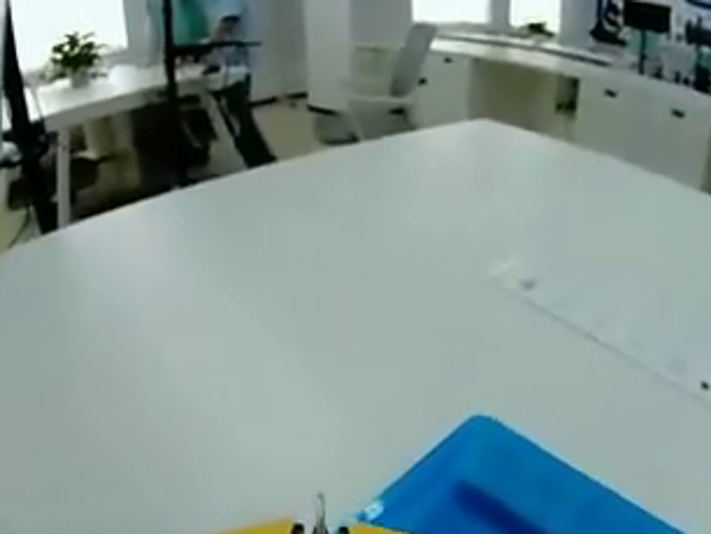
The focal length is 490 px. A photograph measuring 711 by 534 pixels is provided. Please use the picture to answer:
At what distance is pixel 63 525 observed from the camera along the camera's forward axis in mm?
224

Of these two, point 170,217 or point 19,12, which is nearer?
point 170,217

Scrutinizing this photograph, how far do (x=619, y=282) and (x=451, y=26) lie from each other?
16.930 feet

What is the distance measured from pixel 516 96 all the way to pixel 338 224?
9.653ft

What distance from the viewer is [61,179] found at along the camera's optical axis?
164.4 centimetres

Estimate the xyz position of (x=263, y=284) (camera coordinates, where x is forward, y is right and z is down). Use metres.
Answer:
(0.463, -0.087, 0.017)

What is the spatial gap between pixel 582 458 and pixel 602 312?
18.3cm

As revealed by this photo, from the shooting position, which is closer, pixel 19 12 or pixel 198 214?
pixel 198 214

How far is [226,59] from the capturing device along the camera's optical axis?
207.5cm

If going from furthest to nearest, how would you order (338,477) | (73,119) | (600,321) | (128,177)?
(128,177) → (73,119) → (600,321) → (338,477)

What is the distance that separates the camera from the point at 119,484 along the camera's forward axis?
0.843 feet

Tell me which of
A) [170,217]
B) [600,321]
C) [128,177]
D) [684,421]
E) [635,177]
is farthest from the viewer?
[128,177]

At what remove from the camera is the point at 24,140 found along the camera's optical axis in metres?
0.672

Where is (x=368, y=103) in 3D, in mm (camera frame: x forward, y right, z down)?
(2024, 62, -700)

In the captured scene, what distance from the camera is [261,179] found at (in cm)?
71.0

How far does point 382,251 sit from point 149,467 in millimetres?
324

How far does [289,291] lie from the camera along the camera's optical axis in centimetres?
45.0

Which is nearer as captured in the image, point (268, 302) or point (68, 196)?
point (268, 302)

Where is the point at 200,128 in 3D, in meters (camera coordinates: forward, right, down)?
(2.191, -0.725, -0.663)

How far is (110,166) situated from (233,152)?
108.7cm

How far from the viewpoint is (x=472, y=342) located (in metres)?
0.388

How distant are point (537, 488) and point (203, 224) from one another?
19.09 inches

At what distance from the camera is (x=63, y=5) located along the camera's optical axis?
3074mm
